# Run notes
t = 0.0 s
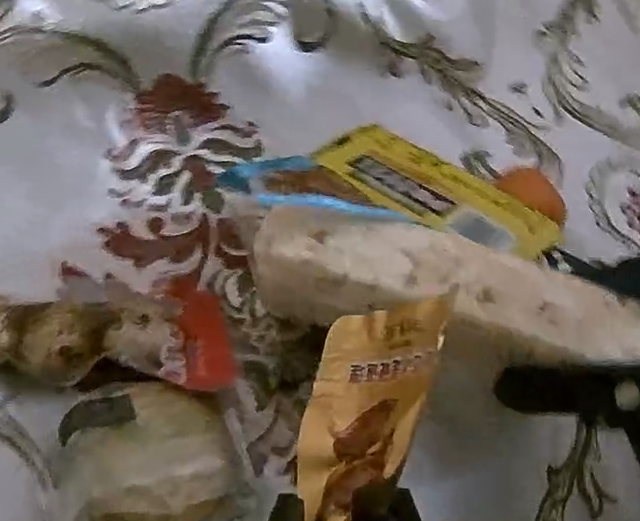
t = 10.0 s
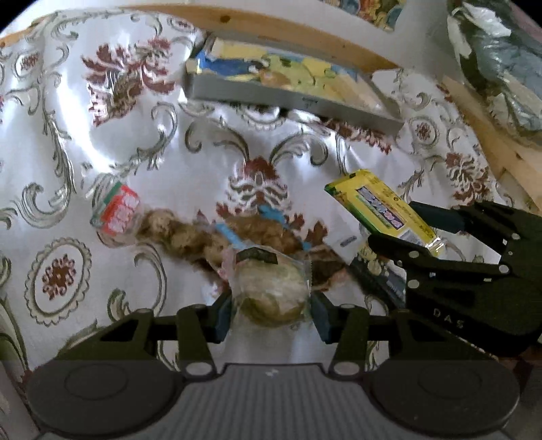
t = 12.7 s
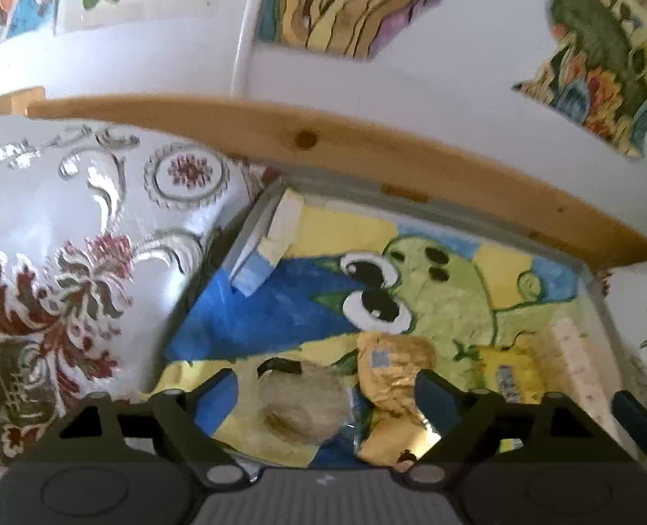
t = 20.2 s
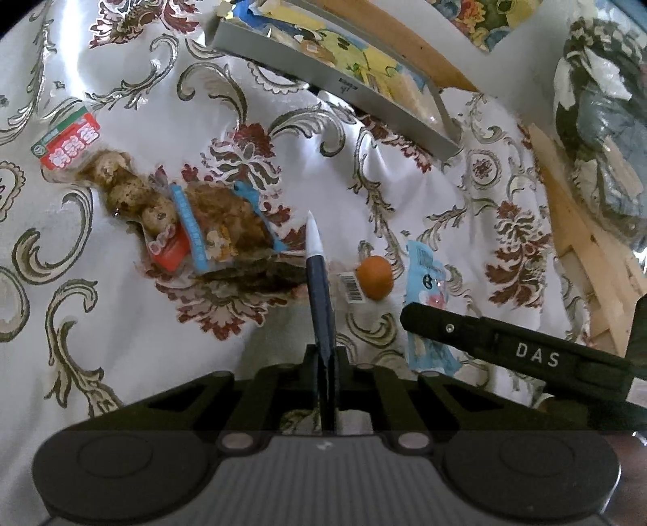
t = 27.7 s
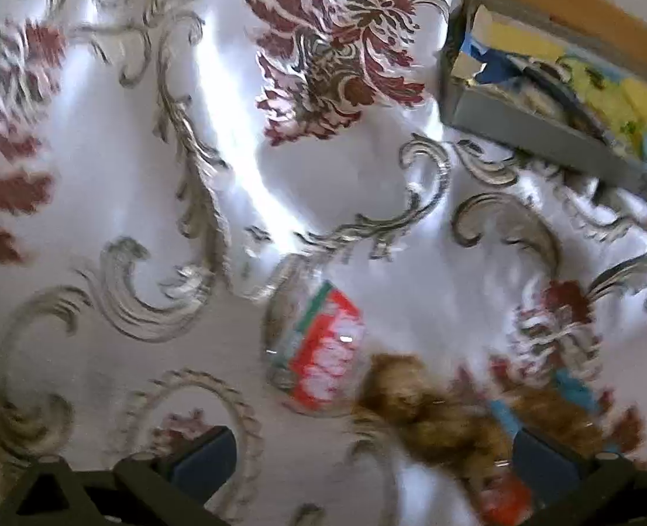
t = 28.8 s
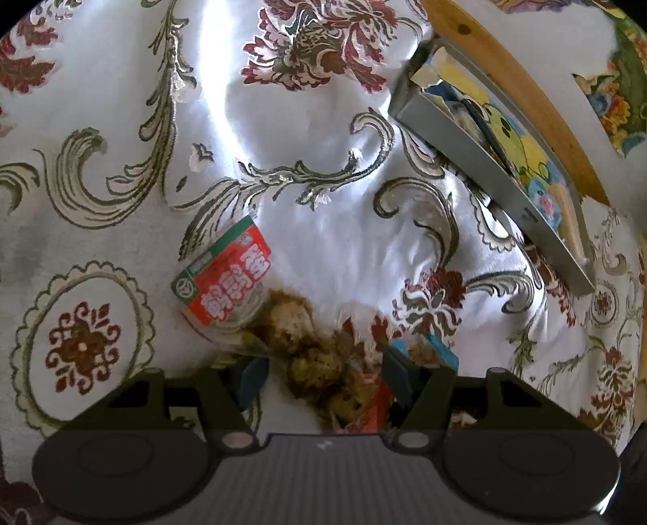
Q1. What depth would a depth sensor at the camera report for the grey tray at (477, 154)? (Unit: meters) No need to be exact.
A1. 0.23 m

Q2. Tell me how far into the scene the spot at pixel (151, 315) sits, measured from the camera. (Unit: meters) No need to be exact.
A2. 0.12 m

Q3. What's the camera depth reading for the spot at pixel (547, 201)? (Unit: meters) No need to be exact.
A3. 0.28 m

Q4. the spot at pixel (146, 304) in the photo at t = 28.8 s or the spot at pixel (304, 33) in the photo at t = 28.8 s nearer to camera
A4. The spot at pixel (146, 304) in the photo at t = 28.8 s

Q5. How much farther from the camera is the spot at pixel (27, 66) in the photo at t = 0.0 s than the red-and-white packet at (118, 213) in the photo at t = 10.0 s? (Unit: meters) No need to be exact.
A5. 0.06 m

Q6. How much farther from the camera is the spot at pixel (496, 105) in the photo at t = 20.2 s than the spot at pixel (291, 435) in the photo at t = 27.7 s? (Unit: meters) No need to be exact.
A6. 0.26 m

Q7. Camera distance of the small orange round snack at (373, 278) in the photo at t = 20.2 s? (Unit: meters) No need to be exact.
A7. 0.25 m

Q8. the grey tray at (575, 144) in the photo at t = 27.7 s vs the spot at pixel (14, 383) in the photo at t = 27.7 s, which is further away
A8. The grey tray at (575, 144) in the photo at t = 27.7 s

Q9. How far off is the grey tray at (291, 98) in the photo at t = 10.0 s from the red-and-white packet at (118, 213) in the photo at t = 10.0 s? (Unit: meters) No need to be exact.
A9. 0.27 m

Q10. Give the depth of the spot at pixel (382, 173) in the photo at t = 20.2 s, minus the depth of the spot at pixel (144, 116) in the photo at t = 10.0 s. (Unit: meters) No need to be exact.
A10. 0.07 m

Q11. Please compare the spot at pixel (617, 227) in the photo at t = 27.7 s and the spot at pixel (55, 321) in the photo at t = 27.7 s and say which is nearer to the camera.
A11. The spot at pixel (55, 321) in the photo at t = 27.7 s

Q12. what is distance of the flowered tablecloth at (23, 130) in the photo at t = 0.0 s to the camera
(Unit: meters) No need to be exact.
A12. 0.25 m

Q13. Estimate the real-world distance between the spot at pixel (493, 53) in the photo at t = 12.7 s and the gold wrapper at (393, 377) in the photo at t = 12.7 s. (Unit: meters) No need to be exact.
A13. 0.35 m

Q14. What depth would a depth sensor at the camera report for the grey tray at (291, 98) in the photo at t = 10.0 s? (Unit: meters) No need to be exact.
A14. 0.32 m

